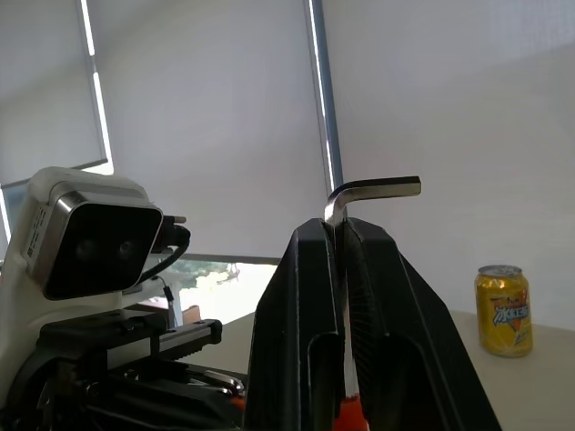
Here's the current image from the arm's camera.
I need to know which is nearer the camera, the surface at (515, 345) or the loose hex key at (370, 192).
loose hex key at (370, 192)
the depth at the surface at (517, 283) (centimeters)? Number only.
49.3
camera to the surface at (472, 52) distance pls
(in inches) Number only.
24.8
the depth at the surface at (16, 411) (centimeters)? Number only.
12.6
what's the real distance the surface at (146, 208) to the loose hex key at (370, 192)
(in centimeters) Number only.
9.8
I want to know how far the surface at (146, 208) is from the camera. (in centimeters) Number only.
15.1
